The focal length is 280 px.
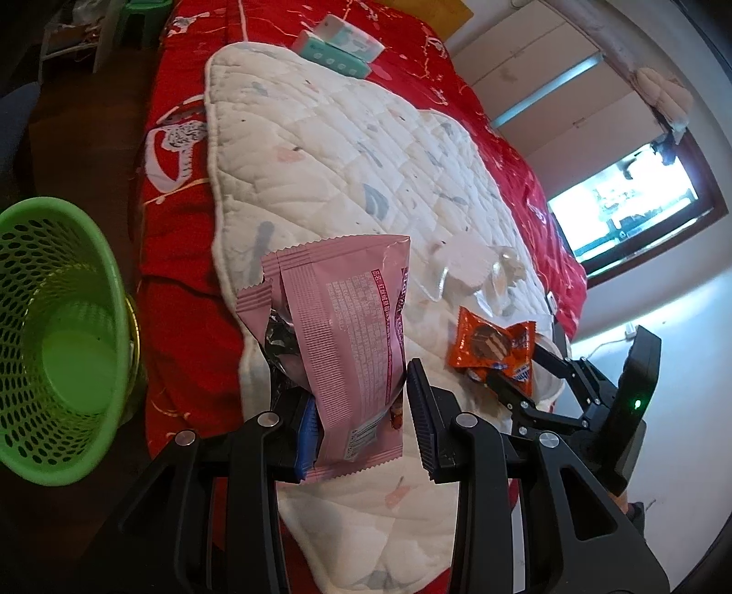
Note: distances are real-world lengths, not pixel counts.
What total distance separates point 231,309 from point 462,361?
205mm

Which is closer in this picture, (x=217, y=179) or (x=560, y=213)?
(x=217, y=179)

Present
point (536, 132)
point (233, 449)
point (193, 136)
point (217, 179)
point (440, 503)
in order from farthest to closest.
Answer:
point (536, 132) > point (193, 136) > point (217, 179) > point (440, 503) > point (233, 449)

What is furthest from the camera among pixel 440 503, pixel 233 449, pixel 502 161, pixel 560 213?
pixel 560 213

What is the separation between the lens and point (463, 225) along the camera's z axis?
1.434 ft

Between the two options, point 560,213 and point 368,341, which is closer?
point 368,341

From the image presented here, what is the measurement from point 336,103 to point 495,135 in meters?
1.346

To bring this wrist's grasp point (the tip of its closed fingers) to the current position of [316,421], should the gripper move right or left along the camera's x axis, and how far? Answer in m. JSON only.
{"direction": "left", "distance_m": 0.018}

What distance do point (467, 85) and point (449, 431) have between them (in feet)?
6.007

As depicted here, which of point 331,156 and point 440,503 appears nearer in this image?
point 440,503

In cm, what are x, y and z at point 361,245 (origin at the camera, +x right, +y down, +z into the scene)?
(-0.2, -1.8, 10.4)

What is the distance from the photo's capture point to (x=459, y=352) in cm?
25.2

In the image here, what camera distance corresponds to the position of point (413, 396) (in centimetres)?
9.7

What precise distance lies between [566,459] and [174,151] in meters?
0.402

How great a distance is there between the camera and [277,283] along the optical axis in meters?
0.091

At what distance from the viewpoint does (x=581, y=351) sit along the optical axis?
151.2 cm

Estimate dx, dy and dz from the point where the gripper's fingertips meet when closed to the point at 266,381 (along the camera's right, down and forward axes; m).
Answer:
(-0.069, 0.024, 0.045)

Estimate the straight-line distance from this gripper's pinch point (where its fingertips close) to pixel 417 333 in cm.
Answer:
12.2

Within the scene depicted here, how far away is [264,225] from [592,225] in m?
2.789

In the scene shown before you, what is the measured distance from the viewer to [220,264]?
191 millimetres

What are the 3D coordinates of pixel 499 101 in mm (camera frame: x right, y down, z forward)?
(999, -1478, 1600)

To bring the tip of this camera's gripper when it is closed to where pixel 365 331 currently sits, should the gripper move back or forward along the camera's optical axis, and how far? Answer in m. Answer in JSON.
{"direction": "back", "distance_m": 0.034}

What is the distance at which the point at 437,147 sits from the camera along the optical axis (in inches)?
20.69

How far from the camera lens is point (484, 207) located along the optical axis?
0.584 metres

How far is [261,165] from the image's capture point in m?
0.214

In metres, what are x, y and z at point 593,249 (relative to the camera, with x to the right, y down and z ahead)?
(2.078, -0.425, 1.971)

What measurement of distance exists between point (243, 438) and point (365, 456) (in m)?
0.074
